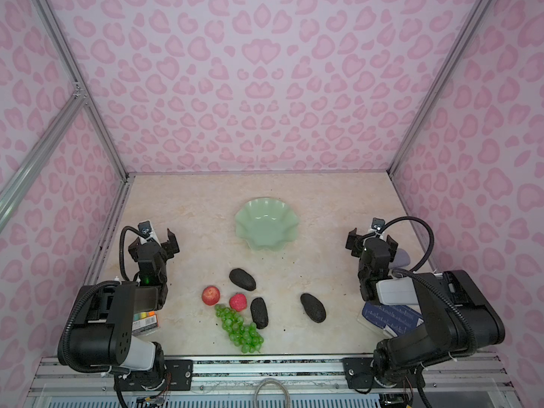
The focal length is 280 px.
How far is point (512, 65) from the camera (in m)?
0.716
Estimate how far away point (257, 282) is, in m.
0.915
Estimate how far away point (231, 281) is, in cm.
90.4
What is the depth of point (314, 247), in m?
1.001
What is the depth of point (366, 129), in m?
1.109
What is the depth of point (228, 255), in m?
0.983
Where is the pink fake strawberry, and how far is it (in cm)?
(238, 302), 83.0 cm
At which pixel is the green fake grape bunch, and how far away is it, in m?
(246, 337), 0.760 m
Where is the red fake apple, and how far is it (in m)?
(210, 295), 0.846 m
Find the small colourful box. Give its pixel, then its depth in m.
(146, 321), 0.829 m
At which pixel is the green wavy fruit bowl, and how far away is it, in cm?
(264, 223), 105.5 cm
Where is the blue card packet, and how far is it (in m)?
(394, 319), 0.821 m
